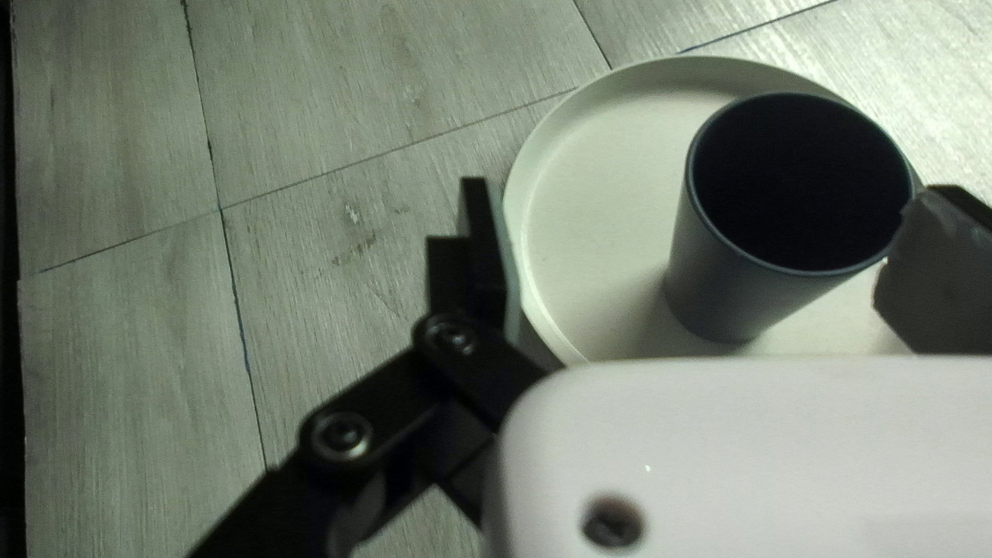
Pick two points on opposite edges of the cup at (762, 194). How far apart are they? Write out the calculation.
Actual size ≈ 8.8 cm
Edge pixels: (713, 115), (823, 292)
Size in the image = sqrt((823 - 713)^2 + (292 - 115)^2) = 208 px
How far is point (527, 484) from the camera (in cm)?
7.0
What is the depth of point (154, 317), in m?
0.488
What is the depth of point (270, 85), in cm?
56.2
